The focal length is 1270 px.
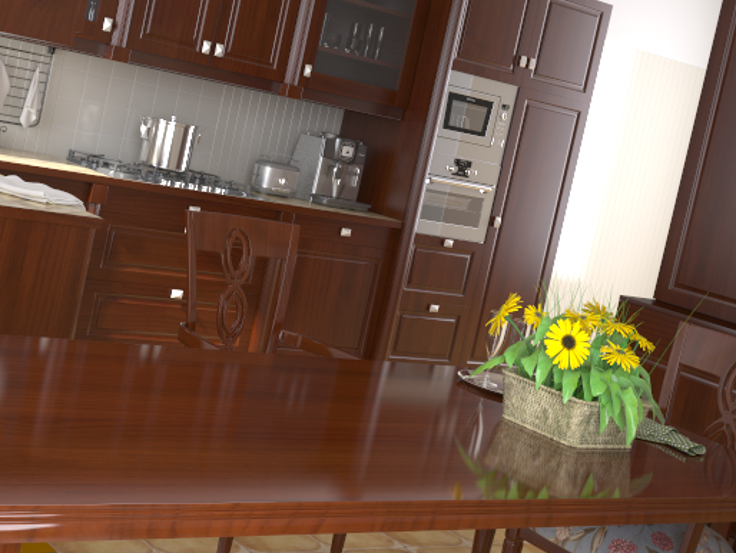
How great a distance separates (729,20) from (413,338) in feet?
6.96

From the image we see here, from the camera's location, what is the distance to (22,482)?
1383mm

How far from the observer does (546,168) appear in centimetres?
629

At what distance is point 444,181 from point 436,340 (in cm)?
77

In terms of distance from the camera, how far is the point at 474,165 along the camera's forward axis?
6.00 meters

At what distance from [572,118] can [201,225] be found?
373 cm

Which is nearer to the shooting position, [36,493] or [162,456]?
[36,493]

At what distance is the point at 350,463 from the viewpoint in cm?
177

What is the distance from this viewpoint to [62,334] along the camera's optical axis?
3436 mm

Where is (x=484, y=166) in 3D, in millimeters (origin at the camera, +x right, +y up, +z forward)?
(546, 519, 6035)

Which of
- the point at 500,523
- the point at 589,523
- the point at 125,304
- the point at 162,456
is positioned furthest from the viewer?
the point at 125,304

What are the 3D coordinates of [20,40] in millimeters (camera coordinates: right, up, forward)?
(-1408, 955, 4991)

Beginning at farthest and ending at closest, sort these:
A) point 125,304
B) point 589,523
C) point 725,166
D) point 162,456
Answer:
point 125,304 > point 725,166 > point 589,523 > point 162,456

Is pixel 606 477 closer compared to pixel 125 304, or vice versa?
pixel 606 477

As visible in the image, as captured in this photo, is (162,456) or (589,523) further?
(589,523)

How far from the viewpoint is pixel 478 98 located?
19.4 ft

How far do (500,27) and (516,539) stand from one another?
369 centimetres

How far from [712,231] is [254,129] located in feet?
7.23

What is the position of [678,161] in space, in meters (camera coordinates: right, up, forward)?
(1.85, 0.70, 7.81)

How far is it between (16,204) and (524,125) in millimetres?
3322

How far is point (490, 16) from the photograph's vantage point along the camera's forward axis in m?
5.84

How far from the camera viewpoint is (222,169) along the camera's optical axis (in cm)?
580

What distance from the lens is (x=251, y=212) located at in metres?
5.26
